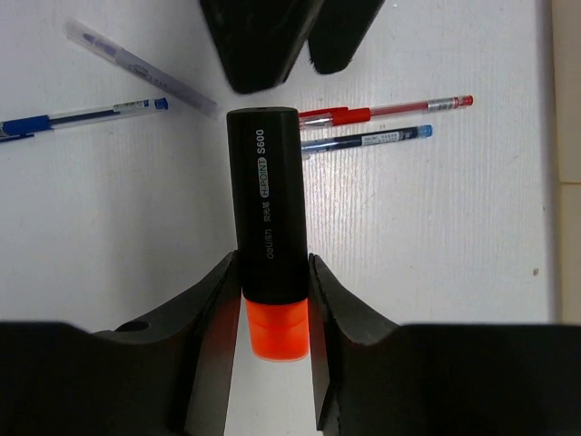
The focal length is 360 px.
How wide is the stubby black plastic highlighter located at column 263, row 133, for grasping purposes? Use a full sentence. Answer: The stubby black plastic highlighter located at column 263, row 133 measures 2.5 cm across.
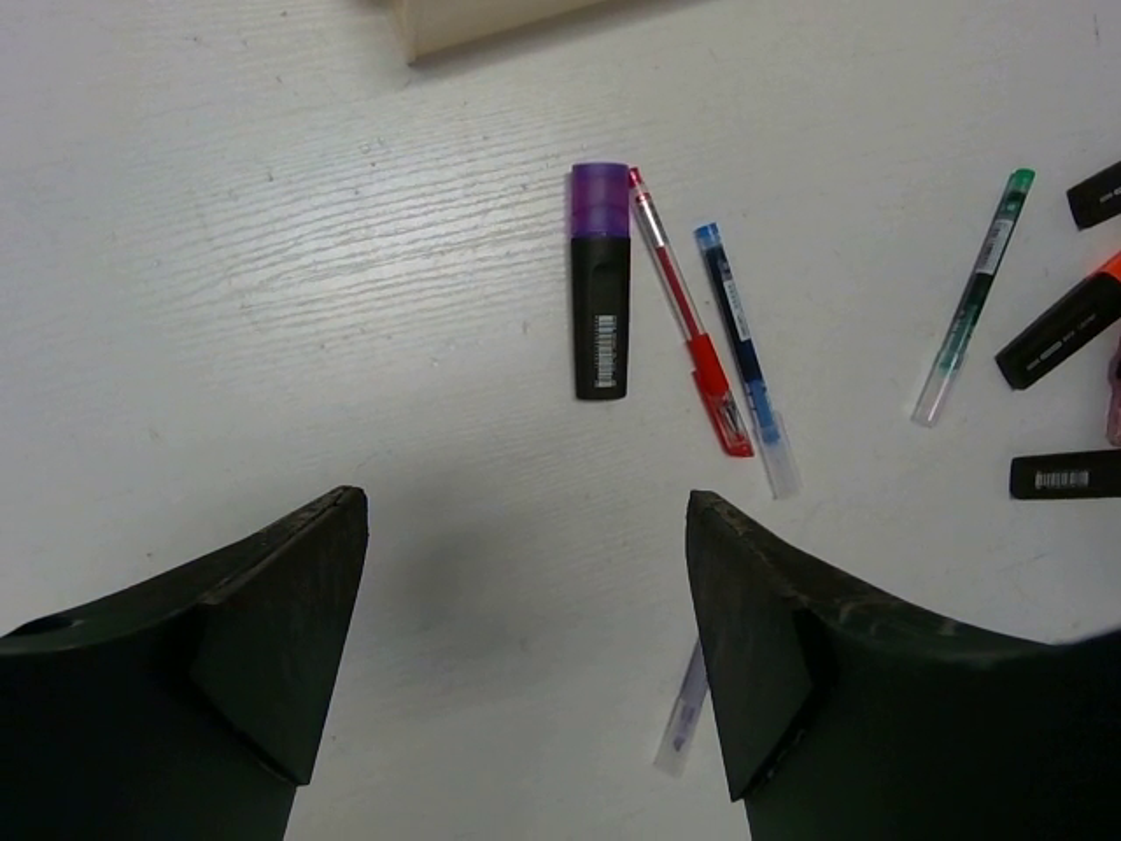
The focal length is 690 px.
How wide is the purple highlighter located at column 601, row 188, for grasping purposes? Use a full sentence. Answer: The purple highlighter located at column 601, row 188 measures 2.6 cm across.
